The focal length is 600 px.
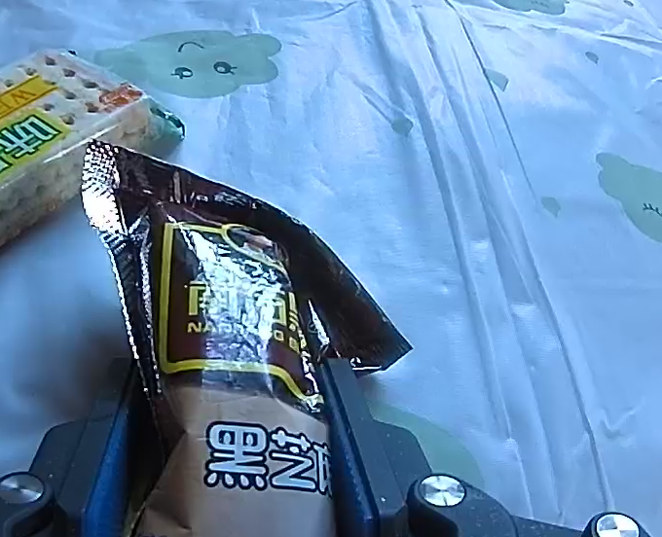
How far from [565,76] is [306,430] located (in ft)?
0.691

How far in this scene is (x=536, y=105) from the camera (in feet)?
0.724

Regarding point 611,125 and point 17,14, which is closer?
point 17,14

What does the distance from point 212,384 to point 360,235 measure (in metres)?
0.077

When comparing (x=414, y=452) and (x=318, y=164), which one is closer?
(x=414, y=452)

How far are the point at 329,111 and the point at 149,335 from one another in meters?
0.117

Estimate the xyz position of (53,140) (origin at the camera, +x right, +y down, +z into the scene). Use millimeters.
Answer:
(-71, -33, 140)

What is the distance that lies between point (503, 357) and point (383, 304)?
3.4 cm

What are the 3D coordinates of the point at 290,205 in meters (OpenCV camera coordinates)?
(-0.011, -0.017, 0.165)

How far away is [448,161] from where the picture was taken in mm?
189

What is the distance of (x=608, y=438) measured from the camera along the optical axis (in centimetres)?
13.6

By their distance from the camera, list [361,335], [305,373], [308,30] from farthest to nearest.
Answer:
[308,30], [361,335], [305,373]

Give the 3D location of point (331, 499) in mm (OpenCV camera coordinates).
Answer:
(1, 37, 91)

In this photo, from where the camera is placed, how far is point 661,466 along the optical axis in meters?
0.133

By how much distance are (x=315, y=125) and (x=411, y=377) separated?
9.0cm

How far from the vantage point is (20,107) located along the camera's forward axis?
0.146m

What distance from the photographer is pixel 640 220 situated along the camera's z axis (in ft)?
0.630

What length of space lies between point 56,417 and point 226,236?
0.053 m

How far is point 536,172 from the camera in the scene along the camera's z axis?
0.195 meters

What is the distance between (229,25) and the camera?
0.219m

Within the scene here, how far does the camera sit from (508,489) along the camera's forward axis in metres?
0.123

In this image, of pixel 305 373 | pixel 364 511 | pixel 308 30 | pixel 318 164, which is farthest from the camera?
pixel 308 30
